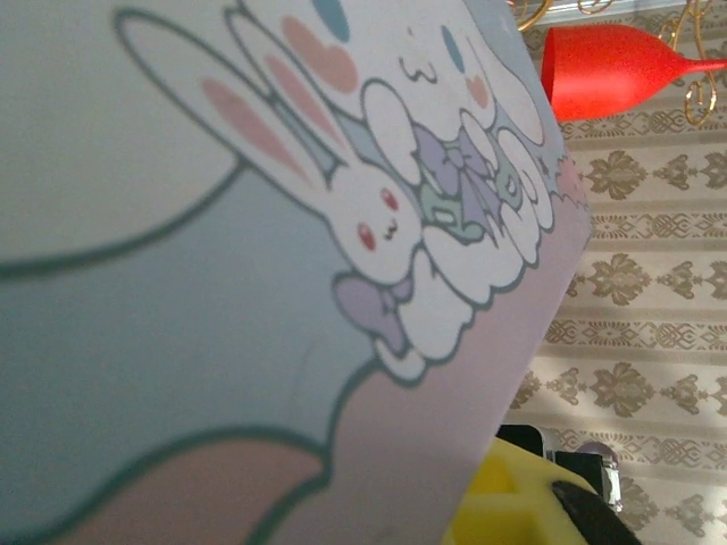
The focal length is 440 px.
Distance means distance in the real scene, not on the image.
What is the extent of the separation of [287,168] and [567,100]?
1.364 ft

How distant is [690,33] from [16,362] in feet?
2.585

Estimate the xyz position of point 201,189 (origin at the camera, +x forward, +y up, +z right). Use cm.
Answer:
(3.7, 0.7, -1.4)

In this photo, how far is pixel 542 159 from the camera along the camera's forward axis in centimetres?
8.3

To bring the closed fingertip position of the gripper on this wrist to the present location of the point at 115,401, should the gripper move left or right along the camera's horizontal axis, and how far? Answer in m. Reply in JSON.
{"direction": "left", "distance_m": 0.019}

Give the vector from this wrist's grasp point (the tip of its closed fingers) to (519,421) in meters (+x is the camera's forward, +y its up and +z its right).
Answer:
(0.489, -0.162, 0.199)

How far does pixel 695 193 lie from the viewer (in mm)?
562

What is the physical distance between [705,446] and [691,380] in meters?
0.077

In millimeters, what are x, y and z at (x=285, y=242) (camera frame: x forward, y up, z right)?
(41, 3, -8)

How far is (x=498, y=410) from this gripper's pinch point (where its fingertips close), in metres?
0.043

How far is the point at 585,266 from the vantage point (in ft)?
1.922

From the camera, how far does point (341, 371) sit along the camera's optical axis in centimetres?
4.2

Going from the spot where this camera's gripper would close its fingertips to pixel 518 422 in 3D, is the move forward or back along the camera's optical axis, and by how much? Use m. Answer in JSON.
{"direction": "forward", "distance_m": 0.488}

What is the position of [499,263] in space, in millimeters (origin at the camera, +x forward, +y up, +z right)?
(64, 1, 19)

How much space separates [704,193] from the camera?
560mm

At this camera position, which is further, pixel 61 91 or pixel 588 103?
pixel 588 103

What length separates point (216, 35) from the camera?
42mm

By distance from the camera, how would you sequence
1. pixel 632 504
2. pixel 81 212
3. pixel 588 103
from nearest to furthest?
pixel 81 212 → pixel 588 103 → pixel 632 504

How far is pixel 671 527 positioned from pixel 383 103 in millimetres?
676

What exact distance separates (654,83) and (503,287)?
422 mm

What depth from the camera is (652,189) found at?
576 millimetres

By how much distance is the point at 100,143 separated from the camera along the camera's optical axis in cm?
3.3

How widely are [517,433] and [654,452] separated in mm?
481

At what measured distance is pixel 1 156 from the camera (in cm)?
2.9

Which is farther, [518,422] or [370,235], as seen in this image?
[518,422]

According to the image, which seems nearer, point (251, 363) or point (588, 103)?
point (251, 363)

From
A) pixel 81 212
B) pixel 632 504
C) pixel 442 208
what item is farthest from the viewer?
pixel 632 504
